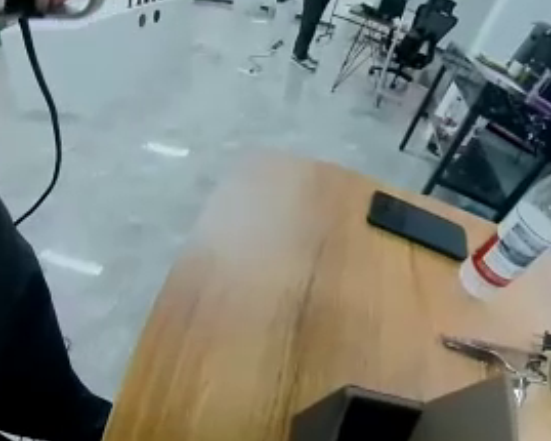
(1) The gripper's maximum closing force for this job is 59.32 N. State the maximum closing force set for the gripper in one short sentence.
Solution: The maximum closing force is 59.32 N.
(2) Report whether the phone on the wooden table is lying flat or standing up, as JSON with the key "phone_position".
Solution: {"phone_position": "lying flat"}
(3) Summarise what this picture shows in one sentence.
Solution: A wooden table holds a dark phone, a white bottle with a red band, a metal object and a dark open box, with a pale shiny floor, desks, a chair and someone's legs in the background.
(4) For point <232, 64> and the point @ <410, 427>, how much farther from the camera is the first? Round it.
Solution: about 289 cm
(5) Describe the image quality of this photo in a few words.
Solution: Bright but soft and slightly blurry
